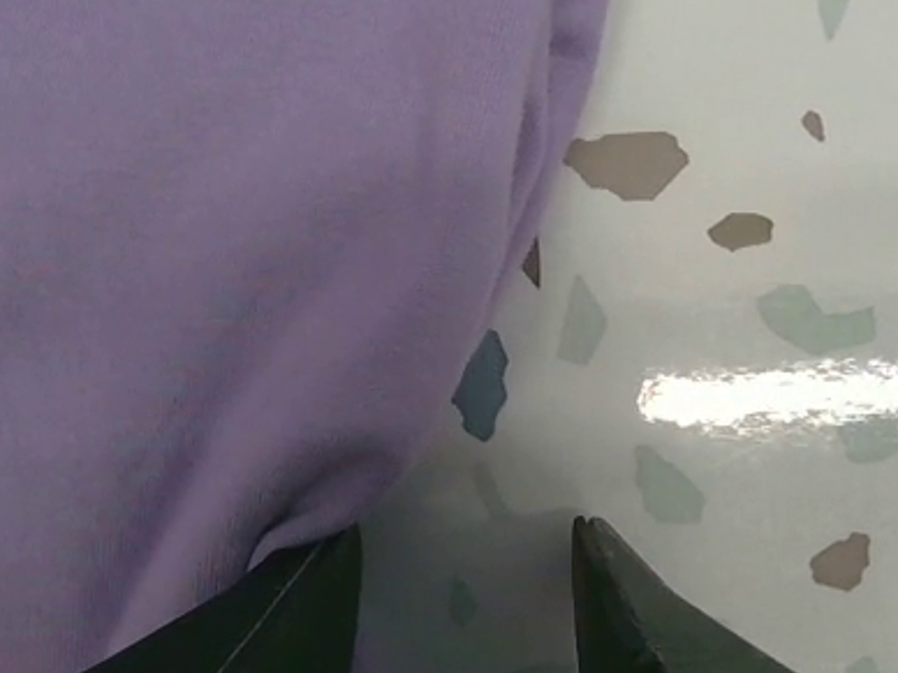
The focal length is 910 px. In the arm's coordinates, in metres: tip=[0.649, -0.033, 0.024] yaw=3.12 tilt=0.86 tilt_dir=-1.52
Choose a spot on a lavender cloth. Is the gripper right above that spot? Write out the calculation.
Lavender cloth: pixel (165, 132)
Spot straight below the gripper: (466, 528)
Offset right in the picture ≈ -0.048 m
Offset up in the picture ≈ 0.065 m
Picture right, in the arm's axes = (cos(yaw), sin(yaw)) = (cos(3.12), sin(3.12)) = (-1.000, 0.022)
Picture up, in the arm's axes = (-sin(yaw), cos(yaw)) = (-0.022, -1.000)
Move = offset right × picture right + offset up × picture up = -0.048 × (-1.000, 0.022) + 0.065 × (-0.022, -1.000) = (0.047, -0.066) m
Goal = tip + move = (0.649, -0.033) + (0.047, -0.066) = (0.696, -0.099) m
Length of the move = √(0.047² + (-0.066)²) = 0.081 m
Lined up (within 0.02 m)? 0.081 ≥ 0.02, so no
